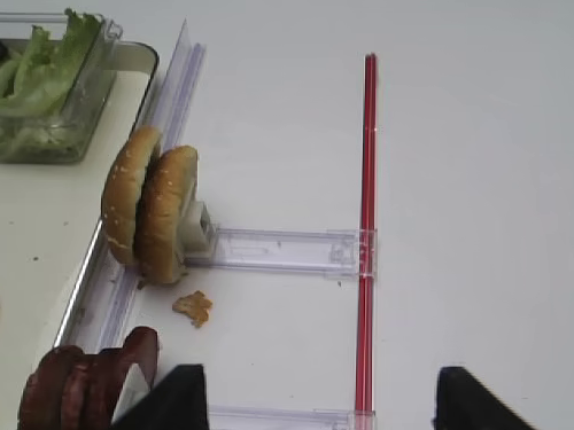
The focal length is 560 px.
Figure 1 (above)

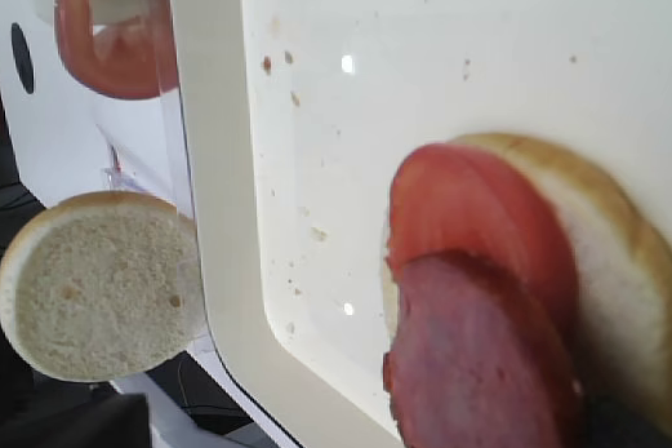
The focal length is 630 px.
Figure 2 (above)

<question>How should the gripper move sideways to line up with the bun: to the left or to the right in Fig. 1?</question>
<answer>left</answer>
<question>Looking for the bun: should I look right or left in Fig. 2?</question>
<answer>right</answer>
